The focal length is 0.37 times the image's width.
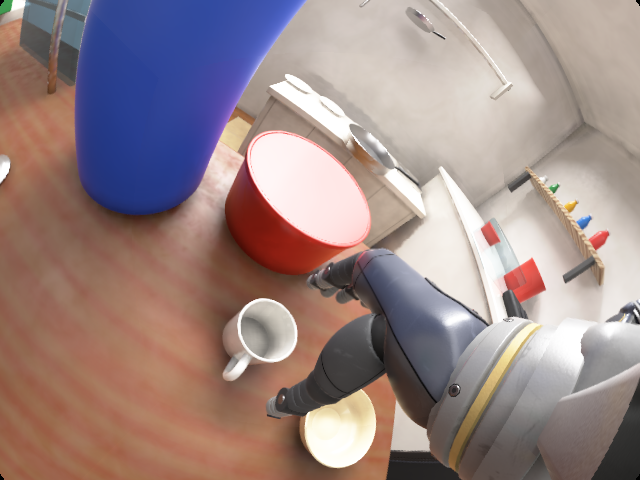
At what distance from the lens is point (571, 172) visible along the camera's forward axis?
4.125 ft

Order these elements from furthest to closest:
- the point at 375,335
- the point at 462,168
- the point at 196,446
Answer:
the point at 462,168 → the point at 196,446 → the point at 375,335

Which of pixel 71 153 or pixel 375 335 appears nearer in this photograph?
pixel 375 335

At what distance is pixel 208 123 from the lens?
0.819 ft

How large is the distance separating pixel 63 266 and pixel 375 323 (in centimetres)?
38.0

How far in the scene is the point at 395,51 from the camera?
146.1 centimetres

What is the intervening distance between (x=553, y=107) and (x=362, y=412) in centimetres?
286.8

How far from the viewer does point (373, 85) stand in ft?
5.625

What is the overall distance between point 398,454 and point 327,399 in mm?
838

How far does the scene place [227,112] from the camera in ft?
0.890

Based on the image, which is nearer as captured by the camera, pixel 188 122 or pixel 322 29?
pixel 188 122

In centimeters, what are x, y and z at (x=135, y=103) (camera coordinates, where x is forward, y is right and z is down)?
(15.9, -18.3, -13.6)

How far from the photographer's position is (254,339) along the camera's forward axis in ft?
1.059

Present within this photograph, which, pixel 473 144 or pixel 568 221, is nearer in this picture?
pixel 568 221

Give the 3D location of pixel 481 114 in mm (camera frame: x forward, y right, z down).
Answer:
(1614, 1468, -1141)

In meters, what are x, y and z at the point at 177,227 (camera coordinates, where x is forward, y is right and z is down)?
(0.339, -0.230, -0.020)

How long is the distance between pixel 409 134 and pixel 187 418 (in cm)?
233.2

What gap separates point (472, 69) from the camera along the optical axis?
136.9cm

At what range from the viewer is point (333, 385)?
0.313 ft

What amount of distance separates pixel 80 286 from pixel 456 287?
1.361 m

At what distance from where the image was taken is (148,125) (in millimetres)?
189

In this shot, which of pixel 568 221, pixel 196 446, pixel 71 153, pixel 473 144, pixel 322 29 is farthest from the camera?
pixel 473 144

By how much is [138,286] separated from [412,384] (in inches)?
13.32
